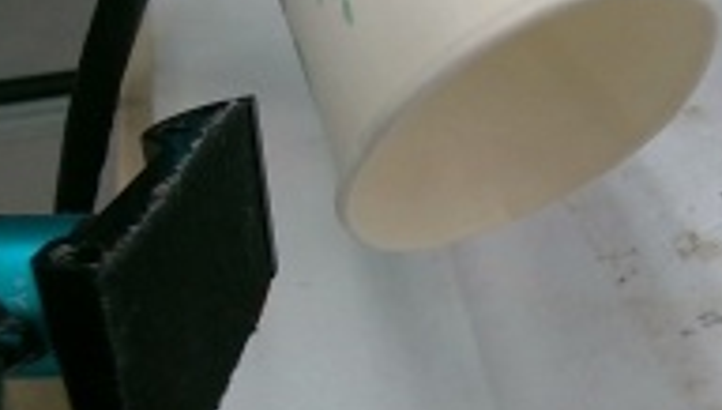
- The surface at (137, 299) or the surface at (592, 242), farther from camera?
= surface at (592, 242)
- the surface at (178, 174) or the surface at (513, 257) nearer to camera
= surface at (178, 174)
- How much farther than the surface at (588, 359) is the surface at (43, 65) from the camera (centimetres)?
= 146.6
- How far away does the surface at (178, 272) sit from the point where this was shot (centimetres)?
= 8.7
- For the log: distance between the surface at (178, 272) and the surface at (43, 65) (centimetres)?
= 174.2
